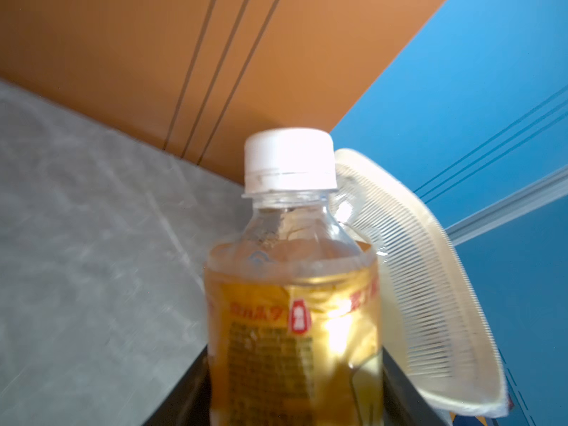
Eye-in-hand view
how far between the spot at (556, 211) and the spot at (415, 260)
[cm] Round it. 55
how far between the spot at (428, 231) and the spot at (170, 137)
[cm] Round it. 51
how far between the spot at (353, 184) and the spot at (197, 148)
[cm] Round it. 36
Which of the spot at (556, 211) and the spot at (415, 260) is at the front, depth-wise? spot at (415, 260)
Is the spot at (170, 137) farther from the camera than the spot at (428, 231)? Yes.
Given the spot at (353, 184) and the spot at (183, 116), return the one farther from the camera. spot at (183, 116)
